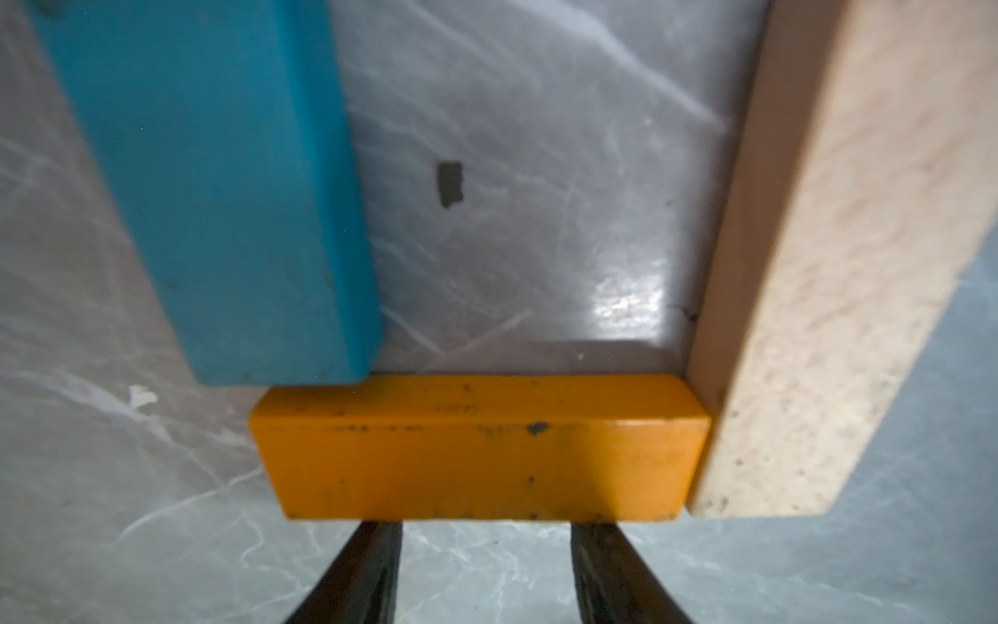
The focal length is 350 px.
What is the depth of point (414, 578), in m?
0.112
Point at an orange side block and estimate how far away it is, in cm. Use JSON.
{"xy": [400, 447], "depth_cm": 6.8}
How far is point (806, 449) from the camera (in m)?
0.067
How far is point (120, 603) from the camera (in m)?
0.119
